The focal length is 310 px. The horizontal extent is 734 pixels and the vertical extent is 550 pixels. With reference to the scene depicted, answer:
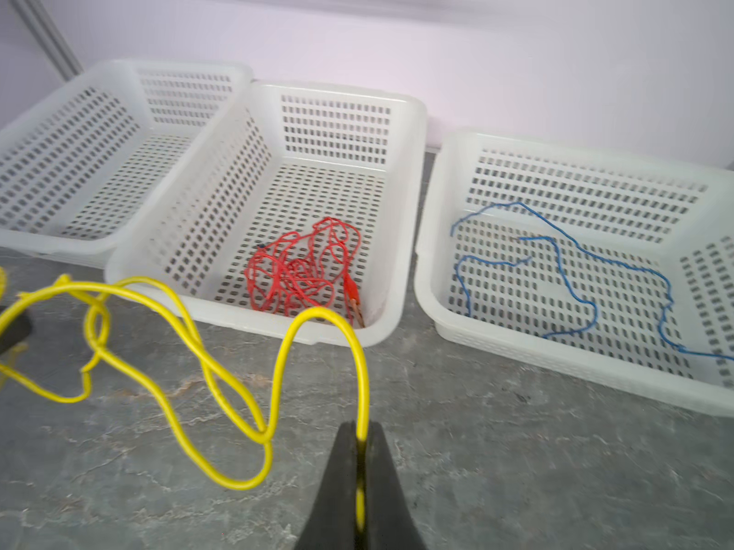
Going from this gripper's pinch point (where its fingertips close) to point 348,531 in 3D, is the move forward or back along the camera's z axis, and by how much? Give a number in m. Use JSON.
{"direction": "back", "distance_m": 0.037}

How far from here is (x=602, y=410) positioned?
1.039 feet

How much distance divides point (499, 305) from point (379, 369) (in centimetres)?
15.7

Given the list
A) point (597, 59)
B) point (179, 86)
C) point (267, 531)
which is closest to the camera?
point (267, 531)

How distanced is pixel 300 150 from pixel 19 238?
341mm

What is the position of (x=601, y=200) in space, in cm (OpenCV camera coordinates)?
(29.0, -8.8, 39.1)

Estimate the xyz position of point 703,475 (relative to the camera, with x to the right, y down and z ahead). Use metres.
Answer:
(0.299, 0.166, 0.291)

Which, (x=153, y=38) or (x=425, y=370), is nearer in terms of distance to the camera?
(x=425, y=370)

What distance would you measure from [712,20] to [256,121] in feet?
1.869

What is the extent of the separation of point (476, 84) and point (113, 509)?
0.632 metres

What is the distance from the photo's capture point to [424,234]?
290mm

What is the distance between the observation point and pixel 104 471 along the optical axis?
0.908 ft

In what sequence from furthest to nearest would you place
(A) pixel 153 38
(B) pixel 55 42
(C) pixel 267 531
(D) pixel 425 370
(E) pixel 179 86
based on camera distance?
(B) pixel 55 42 → (A) pixel 153 38 → (E) pixel 179 86 → (D) pixel 425 370 → (C) pixel 267 531

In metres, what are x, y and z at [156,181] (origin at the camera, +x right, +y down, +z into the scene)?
(-0.325, -0.135, 0.460)

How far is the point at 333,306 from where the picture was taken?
360mm

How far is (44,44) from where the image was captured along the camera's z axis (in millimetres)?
555

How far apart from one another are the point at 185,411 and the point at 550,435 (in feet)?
1.159

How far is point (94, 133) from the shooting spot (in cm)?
45.3

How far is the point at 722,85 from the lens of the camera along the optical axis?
40.1 centimetres

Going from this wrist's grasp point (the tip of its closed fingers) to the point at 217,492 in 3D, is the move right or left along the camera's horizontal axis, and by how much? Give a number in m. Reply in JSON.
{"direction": "left", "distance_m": 0.127}

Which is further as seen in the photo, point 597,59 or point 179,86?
point 179,86

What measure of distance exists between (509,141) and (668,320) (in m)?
0.263

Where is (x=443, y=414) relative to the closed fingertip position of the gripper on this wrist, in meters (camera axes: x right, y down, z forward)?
(0.079, 0.080, 0.214)

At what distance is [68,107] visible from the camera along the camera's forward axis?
421 millimetres

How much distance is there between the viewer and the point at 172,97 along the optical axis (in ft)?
1.622

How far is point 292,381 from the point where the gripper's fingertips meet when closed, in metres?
0.243
